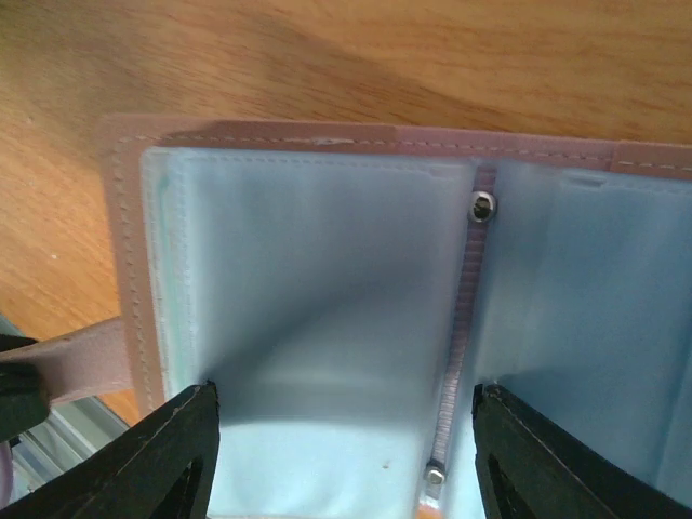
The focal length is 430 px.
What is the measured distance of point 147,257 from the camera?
0.09 meters

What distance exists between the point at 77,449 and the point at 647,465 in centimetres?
27.2

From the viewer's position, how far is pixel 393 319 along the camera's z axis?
0.290 feet

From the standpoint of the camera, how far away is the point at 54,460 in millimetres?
259

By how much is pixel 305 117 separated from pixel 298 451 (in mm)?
83

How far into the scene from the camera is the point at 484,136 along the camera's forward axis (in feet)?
0.26

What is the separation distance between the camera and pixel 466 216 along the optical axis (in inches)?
3.22

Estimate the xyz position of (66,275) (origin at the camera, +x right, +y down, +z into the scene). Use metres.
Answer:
(-0.128, 0.009, 0.196)

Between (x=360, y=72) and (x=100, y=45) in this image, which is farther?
(x=100, y=45)

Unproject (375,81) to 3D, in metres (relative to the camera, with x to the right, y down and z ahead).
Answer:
(0.008, -0.040, 0.098)

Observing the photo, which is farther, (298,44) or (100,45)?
(100,45)

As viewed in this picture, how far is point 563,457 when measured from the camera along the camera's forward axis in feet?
0.20

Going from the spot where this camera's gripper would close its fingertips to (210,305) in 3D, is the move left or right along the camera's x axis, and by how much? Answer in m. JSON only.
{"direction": "left", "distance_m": 0.029}

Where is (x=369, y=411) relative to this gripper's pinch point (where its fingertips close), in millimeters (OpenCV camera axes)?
(5, 1, 1)

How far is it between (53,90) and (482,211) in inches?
6.76

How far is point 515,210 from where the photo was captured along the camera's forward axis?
0.08 metres

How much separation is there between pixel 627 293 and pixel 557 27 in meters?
0.05

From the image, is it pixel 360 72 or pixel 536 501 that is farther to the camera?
pixel 360 72

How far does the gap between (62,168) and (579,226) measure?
0.19 metres

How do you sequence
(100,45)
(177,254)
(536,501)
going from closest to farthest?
1. (536,501)
2. (177,254)
3. (100,45)

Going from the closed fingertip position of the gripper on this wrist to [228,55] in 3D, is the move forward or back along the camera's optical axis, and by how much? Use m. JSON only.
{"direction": "forward", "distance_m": 0.022}

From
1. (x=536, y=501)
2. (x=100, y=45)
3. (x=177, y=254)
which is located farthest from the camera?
(x=100, y=45)

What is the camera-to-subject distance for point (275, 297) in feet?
0.29

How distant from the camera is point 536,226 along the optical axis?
80 millimetres

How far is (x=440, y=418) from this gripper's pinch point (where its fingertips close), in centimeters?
2.3

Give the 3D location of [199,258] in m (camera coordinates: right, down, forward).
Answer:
(-0.030, 0.001, 0.087)

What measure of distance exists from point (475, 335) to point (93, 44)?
15.6 cm
